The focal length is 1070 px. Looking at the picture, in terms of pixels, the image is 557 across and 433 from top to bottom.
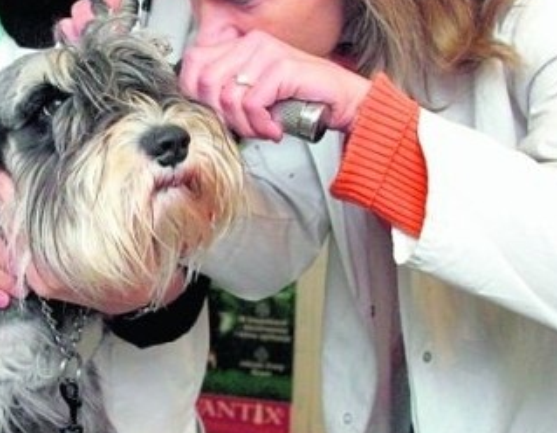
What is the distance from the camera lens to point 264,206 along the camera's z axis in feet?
4.47

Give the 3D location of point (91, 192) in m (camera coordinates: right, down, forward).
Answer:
(-0.18, -0.02, 1.03)

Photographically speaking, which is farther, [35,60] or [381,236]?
[381,236]

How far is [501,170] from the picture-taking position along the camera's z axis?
1.00 metres

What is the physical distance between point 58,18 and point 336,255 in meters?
0.47

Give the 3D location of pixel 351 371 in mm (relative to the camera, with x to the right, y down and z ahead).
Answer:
(94, 200, 1410)

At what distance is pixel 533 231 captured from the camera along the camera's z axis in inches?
38.8

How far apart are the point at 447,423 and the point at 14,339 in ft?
1.64

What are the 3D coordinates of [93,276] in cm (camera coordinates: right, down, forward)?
(-19, 6, 107)

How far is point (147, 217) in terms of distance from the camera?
107cm

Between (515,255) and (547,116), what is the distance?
16cm

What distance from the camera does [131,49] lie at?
1.14 metres

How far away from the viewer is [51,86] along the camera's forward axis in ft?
3.56

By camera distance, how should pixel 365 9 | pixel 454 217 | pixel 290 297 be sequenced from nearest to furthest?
pixel 454 217 < pixel 365 9 < pixel 290 297

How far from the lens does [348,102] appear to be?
1.03 meters

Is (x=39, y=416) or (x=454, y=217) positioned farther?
(x=39, y=416)

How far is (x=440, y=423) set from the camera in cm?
125

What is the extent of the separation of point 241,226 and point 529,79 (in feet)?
1.28

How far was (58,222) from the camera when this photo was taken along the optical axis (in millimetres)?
1044

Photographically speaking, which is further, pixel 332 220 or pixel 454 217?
pixel 332 220

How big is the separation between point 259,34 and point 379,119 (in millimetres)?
160

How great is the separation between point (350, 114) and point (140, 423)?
58cm

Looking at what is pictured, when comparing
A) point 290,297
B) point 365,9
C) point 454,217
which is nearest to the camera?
point 454,217
